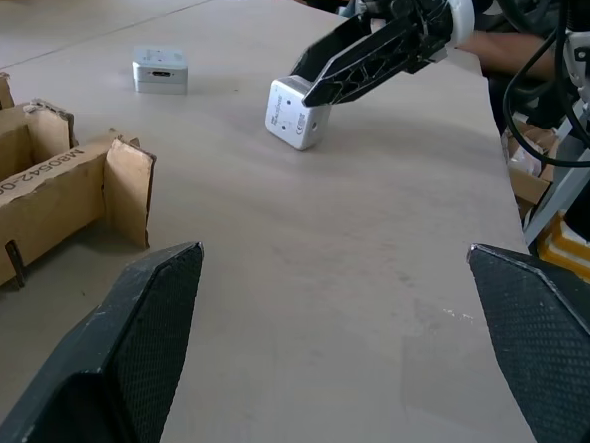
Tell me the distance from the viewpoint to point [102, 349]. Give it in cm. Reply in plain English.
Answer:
Point [102, 349] lies at roughly 5.8 centimetres from the camera.
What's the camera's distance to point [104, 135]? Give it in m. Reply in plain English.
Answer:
Point [104, 135] is at a depth of 0.182 metres.
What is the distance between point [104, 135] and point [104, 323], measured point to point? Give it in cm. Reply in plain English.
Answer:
From point [104, 135] to point [104, 323] it is 14.3 centimetres.
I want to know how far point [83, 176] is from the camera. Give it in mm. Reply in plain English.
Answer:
The camera is separated from point [83, 176] by 165 millimetres.
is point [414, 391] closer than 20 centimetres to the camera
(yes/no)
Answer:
Yes.
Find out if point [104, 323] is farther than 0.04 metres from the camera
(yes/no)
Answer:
Yes.
